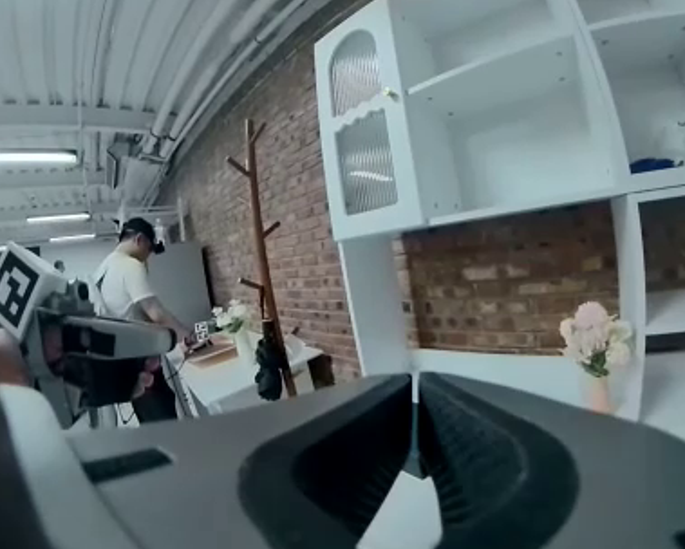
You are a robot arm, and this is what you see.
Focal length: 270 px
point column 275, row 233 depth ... 163.0cm
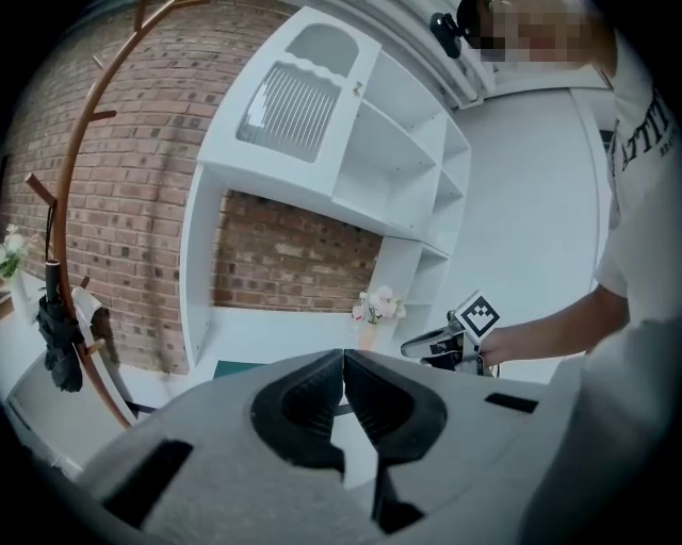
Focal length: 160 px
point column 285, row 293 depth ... 70.4cm
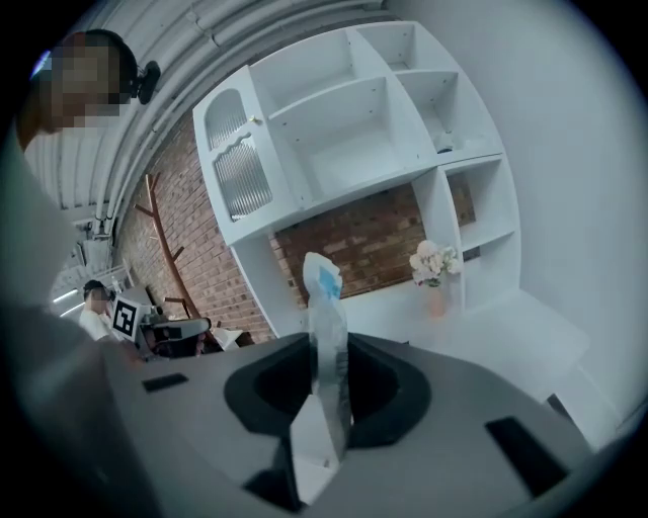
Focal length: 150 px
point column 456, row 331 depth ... 38.7cm
